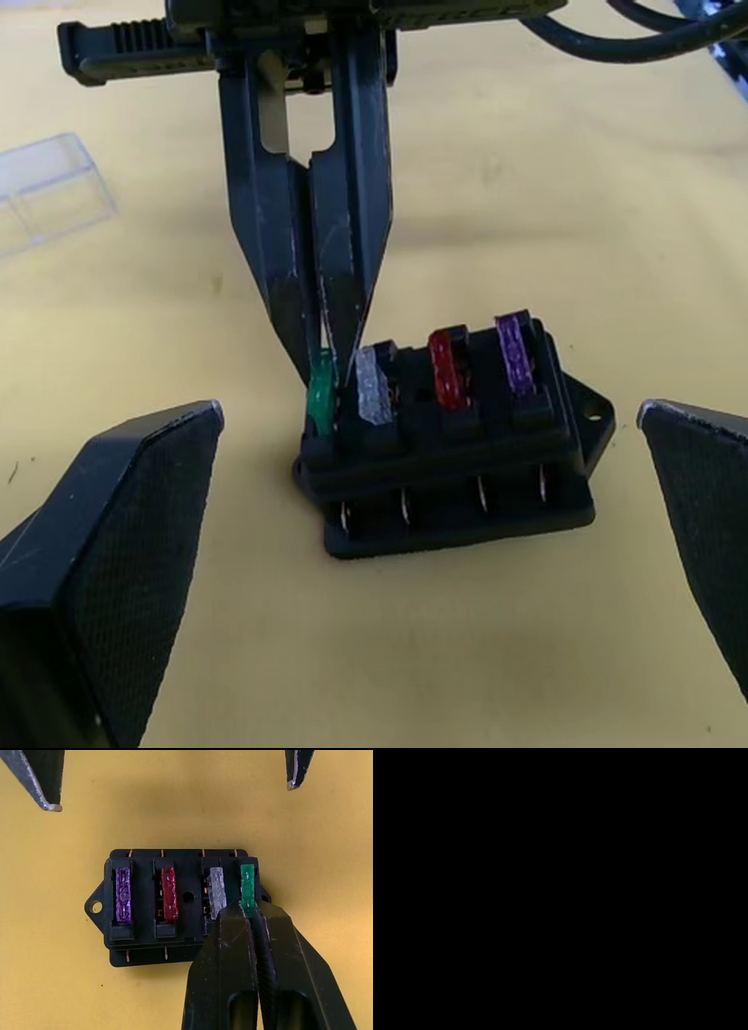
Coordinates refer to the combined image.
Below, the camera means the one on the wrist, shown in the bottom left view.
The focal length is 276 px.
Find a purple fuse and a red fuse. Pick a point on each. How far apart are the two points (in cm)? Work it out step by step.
Purple fuse: at (124, 885), depth ≈ 10.9 cm
Red fuse: at (169, 884), depth ≈ 11.3 cm
Gap across the image ≈ 1.8 cm
Depth gap = 11.3 − 10.9 = 0.4 cm
Total distance = √(gap across the image² + depth gap²) = √(1.8² + 0.4²) = 1.8 cm
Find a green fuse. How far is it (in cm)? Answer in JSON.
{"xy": [247, 882], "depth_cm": 9.9}
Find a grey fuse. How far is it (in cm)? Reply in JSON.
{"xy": [217, 886], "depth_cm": 11.5}
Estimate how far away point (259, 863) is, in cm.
13.7
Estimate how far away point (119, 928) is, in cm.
10.6
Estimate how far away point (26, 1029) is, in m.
0.118
